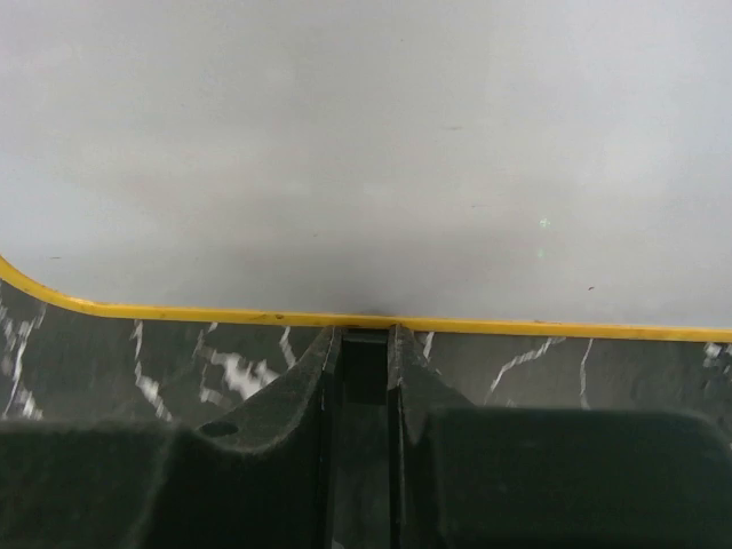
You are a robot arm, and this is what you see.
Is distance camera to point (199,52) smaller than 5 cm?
nope
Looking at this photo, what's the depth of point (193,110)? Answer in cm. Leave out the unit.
9.3
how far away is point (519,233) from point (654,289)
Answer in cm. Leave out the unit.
4.4
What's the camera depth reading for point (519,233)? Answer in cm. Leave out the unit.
11.2
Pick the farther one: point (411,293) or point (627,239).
point (411,293)
